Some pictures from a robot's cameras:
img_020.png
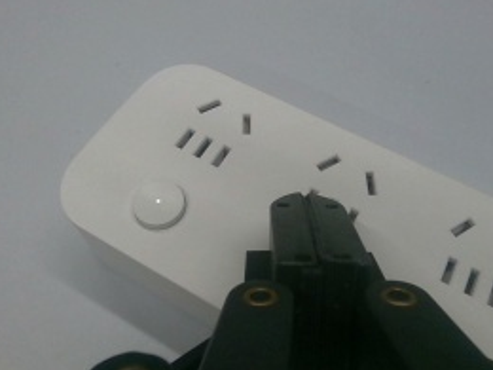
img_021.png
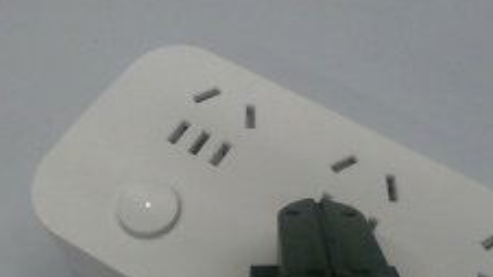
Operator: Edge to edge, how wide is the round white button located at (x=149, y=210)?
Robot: 1.4 centimeters
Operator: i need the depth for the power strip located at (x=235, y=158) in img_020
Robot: 12.4 centimeters
